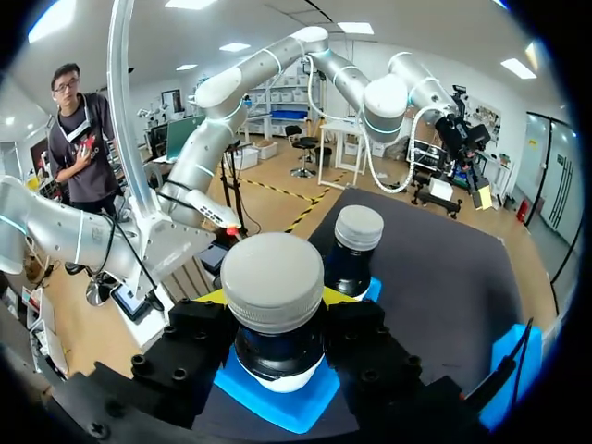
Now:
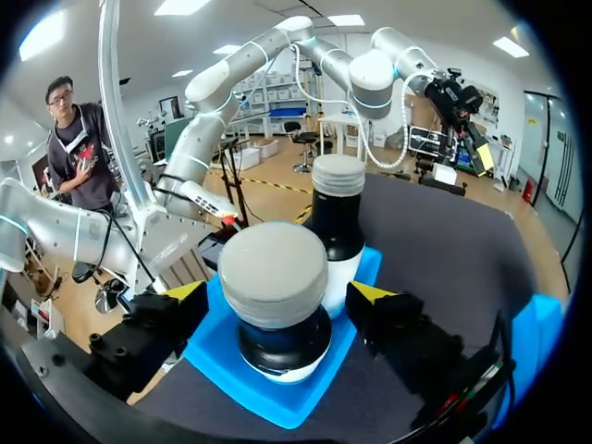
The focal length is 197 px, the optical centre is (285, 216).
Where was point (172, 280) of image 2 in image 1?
[173, 287]
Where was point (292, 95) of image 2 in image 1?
[295, 98]
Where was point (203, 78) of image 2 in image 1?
[214, 83]
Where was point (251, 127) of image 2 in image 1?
[251, 126]
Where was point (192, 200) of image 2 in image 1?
[197, 209]
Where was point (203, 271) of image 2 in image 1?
[201, 276]
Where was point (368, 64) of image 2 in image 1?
[384, 90]
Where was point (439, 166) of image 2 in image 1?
[436, 181]
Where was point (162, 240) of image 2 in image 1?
[165, 248]
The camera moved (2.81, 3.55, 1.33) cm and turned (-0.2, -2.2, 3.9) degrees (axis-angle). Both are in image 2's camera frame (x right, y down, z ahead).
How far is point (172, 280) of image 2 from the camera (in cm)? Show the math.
In image 1: (173, 287)
Lens distortion: too large to triangulate
Estimated depth ≈ 44.5 cm
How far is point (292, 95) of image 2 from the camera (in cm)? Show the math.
In image 1: (295, 98)
Lens distortion: too large to triangulate
Estimated depth ≈ 361.7 cm
